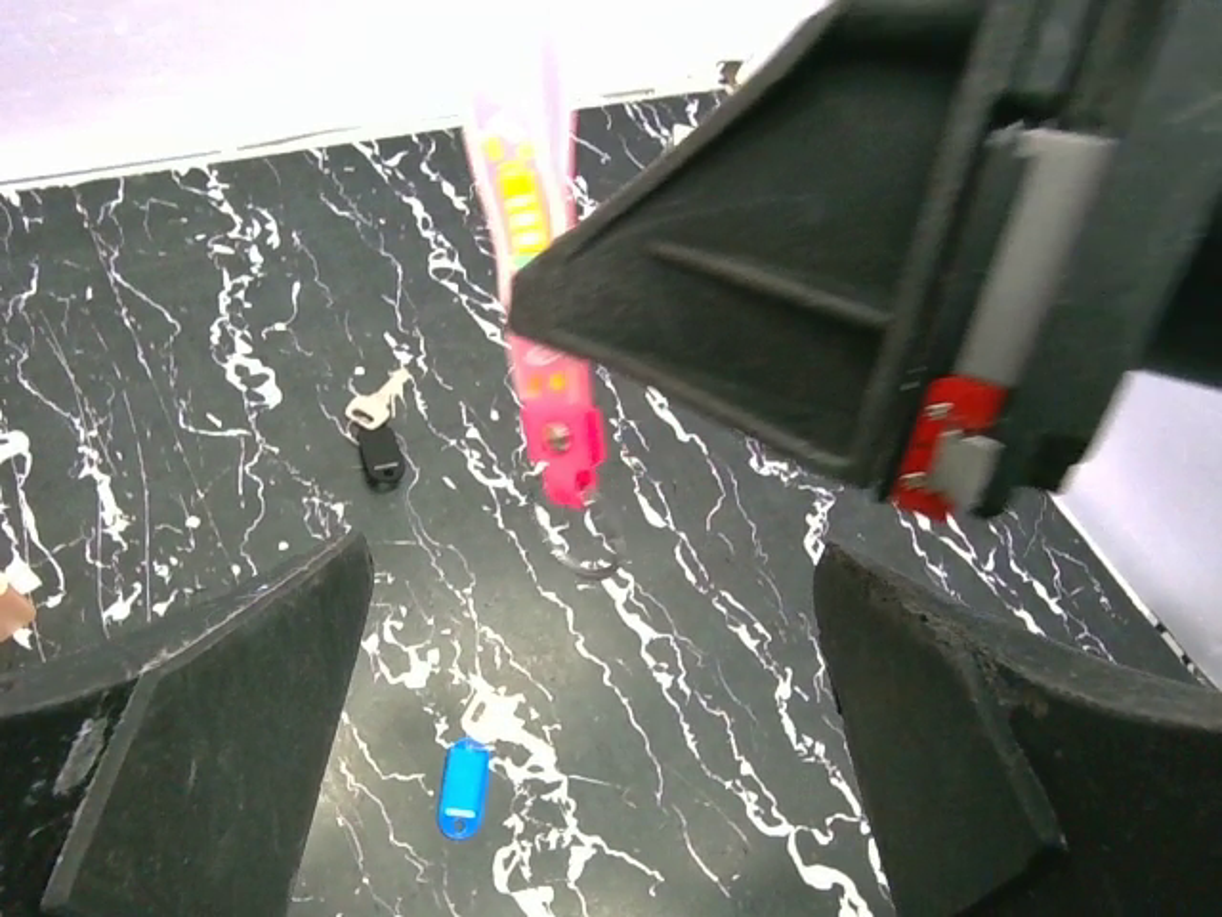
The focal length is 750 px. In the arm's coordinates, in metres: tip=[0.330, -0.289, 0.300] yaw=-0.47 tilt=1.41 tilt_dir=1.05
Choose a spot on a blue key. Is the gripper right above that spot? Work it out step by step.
Blue key: pixel (468, 763)
Going straight down, the gripper lands at: (411, 766)
Gap right in the picture: about 0.029 m
Gap up in the picture: about 0.002 m
Picture right, in the arm's axes = (cos(yaw), sin(yaw)) = (cos(-0.47), sin(-0.47)) = (0.892, -0.453)
Picture up, in the arm's axes = (-sin(yaw), cos(yaw)) = (0.453, 0.892)
Move = gap right * picture right + gap up * picture up = 0.029 * (0.892, -0.453) + 0.002 * (0.453, 0.892) = (0.027, -0.011) m
Goal = tip + move = (0.330, -0.289) + (0.027, -0.011) = (0.357, -0.300) m
Distance to move = sqrt(0.027^2 + (-0.011)^2) = 0.029 m
Lined up (within 0.02 m)? 0.029 >= 0.02, so no
